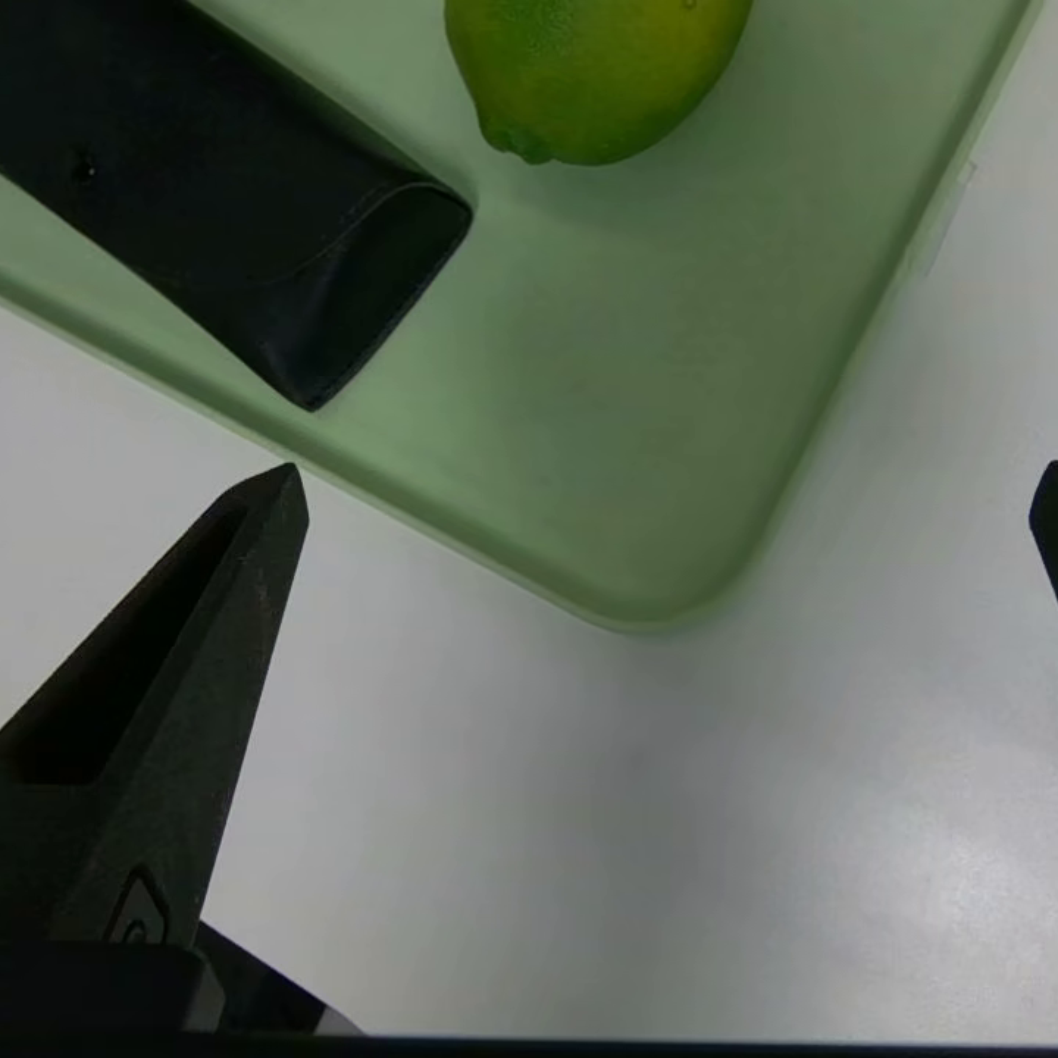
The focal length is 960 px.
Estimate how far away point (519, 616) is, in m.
0.259
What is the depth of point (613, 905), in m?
0.255
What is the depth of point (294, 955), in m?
0.278
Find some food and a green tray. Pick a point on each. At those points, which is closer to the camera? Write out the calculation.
Food: pixel (592, 71), depth ≈ 19.8 cm
Green tray: pixel (579, 413), depth ≈ 25.3 cm
Comparison: 19.8 < 25.3
Closer: food
